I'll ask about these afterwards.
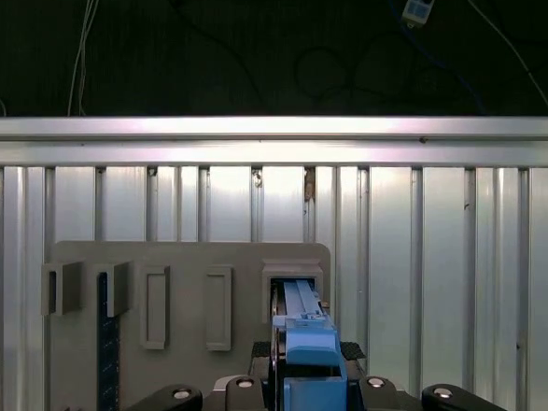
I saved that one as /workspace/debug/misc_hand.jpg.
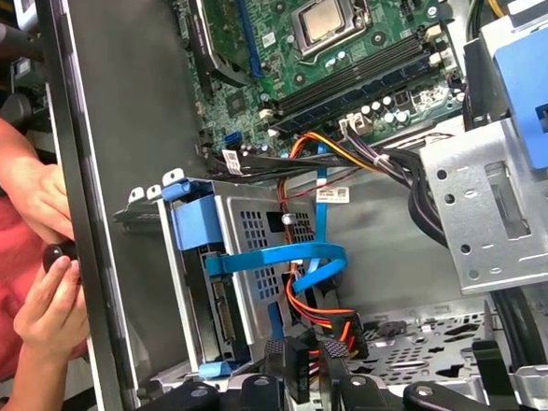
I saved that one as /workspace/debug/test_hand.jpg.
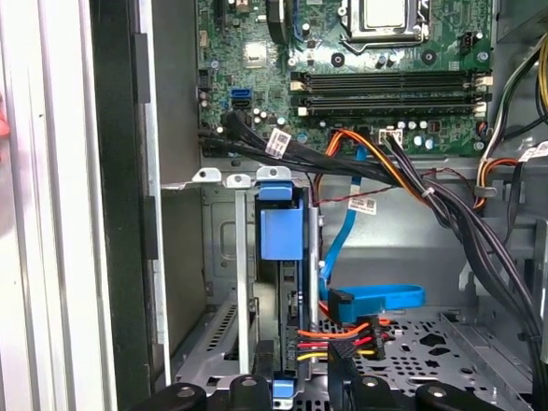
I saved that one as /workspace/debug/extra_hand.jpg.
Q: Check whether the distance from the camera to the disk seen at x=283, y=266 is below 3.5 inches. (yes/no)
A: no
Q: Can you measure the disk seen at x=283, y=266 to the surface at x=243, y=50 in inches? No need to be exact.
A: 8 inches
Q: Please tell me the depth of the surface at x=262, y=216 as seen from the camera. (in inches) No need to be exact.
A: 7 inches
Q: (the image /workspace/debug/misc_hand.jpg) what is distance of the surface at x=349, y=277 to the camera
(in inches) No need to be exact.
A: 11 inches
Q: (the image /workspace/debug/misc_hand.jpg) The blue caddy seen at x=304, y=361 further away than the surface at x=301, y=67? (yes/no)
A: no
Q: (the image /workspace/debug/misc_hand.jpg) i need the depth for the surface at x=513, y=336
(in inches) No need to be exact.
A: 11 inches
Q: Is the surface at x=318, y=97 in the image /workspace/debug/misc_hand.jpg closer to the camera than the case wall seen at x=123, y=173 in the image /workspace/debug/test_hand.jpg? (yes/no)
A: no
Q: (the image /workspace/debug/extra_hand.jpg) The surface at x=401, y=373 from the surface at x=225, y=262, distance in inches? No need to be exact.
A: 7 inches
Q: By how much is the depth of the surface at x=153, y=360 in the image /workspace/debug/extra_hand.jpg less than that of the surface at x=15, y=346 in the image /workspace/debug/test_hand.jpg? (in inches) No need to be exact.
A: 17 inches
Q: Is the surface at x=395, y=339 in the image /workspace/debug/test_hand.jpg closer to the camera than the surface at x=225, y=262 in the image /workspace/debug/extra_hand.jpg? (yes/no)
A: yes
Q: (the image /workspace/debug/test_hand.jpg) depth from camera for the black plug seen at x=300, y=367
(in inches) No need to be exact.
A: 6 inches
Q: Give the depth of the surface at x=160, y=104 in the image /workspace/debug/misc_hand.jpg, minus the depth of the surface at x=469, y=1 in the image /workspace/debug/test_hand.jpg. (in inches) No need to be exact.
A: 33 inches
